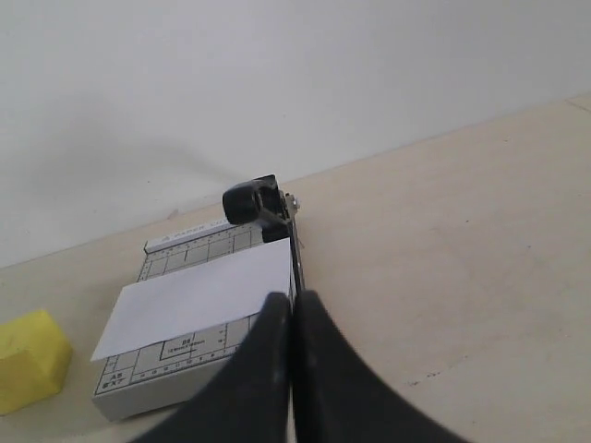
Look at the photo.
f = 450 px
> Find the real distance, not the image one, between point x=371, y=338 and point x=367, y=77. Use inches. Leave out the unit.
14.4
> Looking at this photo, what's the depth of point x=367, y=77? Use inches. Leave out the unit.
24.0
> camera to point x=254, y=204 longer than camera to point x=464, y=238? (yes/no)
no
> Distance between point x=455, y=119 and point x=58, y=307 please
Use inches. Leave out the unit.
23.1
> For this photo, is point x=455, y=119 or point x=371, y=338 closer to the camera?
point x=371, y=338
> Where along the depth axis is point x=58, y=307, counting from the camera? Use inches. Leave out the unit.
22.8
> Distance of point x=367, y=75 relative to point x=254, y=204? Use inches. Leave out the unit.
12.6
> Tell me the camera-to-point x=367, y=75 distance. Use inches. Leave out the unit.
23.9
